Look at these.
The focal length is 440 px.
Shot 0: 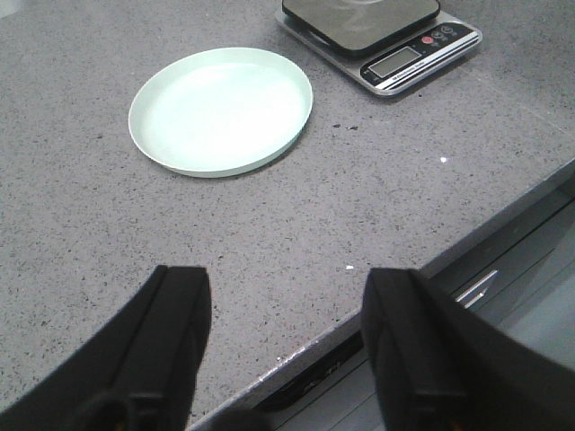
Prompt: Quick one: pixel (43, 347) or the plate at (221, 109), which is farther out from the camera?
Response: plate at (221, 109)

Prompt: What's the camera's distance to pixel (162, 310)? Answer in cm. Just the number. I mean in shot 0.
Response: 9.1

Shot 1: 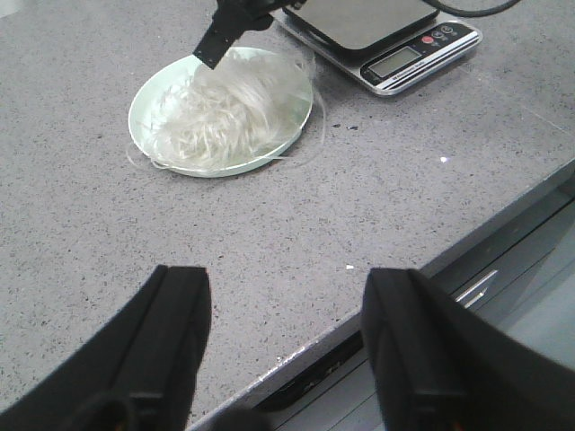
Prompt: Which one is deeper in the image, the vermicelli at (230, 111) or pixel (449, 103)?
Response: pixel (449, 103)

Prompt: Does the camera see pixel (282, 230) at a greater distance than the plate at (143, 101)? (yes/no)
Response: no

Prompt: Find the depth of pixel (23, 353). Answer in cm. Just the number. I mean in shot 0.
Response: 31.8

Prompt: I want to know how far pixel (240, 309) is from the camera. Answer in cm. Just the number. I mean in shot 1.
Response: 32.2

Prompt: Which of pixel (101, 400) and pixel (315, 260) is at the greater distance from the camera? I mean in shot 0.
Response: pixel (315, 260)

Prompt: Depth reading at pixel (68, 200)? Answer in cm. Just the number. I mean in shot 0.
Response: 40.4

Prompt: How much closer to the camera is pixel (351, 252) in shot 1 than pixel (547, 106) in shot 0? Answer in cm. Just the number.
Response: 7.9

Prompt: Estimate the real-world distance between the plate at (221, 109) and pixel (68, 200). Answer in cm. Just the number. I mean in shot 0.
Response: 16.9

